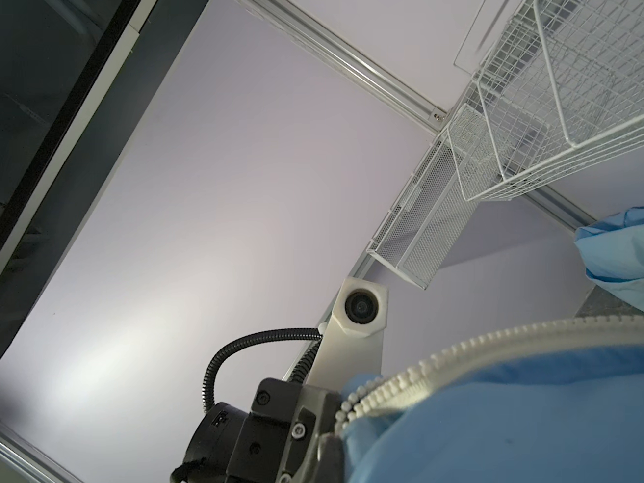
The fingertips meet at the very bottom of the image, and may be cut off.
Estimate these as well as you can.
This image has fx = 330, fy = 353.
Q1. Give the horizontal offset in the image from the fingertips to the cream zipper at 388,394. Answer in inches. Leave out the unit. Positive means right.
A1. 0.5

